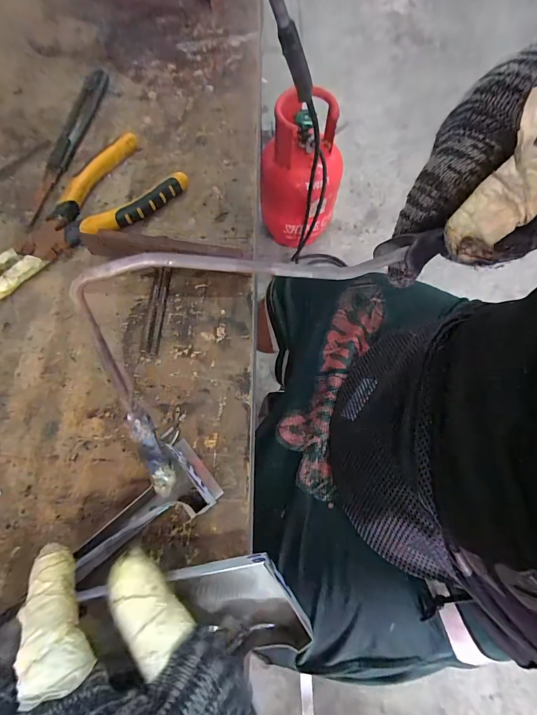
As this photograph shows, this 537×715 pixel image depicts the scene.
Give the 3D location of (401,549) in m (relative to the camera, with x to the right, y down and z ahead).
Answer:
(0.119, 0.172, 0.312)

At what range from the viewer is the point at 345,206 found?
1248 mm

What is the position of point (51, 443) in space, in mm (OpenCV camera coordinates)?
(-151, 60, 242)

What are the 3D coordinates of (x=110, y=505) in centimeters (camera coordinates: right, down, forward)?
(-10.4, 9.7, 22.9)

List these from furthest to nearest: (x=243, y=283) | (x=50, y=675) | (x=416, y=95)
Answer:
(x=416, y=95)
(x=243, y=283)
(x=50, y=675)

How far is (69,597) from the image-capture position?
0.164 metres

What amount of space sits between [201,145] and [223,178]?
4.6 centimetres

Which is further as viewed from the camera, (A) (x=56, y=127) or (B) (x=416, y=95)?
(B) (x=416, y=95)

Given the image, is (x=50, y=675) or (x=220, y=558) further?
(x=220, y=558)

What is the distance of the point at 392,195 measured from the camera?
1.286 m

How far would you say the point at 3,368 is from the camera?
0.857ft

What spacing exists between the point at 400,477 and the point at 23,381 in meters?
0.314

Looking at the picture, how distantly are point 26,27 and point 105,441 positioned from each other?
0.485 meters

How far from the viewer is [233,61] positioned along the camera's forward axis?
1.193ft

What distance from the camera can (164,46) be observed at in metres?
0.381

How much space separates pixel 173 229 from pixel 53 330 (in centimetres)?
12.5

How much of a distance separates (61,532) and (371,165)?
4.816 ft

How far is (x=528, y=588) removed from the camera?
0.715 feet

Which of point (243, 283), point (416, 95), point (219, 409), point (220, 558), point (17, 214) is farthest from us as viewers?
point (416, 95)

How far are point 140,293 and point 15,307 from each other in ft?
0.326

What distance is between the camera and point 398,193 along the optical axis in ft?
4.211

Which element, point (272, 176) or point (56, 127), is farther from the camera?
point (272, 176)

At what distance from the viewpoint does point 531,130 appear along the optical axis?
0.135 meters
